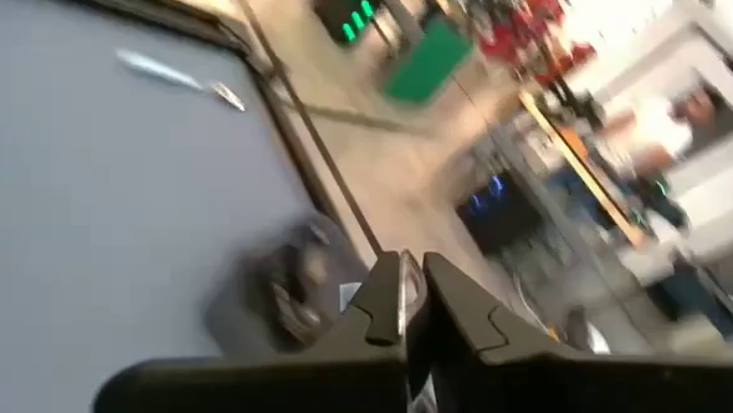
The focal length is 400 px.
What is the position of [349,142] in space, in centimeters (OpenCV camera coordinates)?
(-10.2, -38.7, 246.7)

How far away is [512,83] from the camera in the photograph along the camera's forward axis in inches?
156.90

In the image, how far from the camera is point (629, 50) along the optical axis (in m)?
3.724

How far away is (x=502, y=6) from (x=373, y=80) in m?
1.210

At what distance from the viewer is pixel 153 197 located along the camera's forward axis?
1.275 ft

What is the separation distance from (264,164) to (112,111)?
0.175 meters

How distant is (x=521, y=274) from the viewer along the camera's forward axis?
3.145 metres

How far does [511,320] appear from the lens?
0.227 feet

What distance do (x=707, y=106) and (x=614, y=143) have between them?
113.7cm

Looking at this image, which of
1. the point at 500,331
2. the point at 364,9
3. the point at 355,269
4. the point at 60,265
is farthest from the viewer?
the point at 364,9

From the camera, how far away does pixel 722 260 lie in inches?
125.25

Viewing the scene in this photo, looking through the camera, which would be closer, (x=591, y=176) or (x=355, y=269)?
(x=355, y=269)

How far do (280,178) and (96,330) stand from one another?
0.283 m

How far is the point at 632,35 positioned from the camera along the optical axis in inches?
145.72

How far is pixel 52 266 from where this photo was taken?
0.977 ft

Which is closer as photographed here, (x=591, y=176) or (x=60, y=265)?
(x=60, y=265)

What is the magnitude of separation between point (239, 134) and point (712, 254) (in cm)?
400.4

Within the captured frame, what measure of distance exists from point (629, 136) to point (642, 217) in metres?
0.622

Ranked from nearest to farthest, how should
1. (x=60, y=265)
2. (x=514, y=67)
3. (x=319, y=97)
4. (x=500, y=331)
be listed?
(x=500, y=331)
(x=60, y=265)
(x=319, y=97)
(x=514, y=67)

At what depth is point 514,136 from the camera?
328.9 centimetres

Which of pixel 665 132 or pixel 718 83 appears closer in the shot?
pixel 665 132

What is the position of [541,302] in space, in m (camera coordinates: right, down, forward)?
(1.331, 0.735, 3.082)

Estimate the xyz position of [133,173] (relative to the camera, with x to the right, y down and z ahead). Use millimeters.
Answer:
(-224, -32, 388)
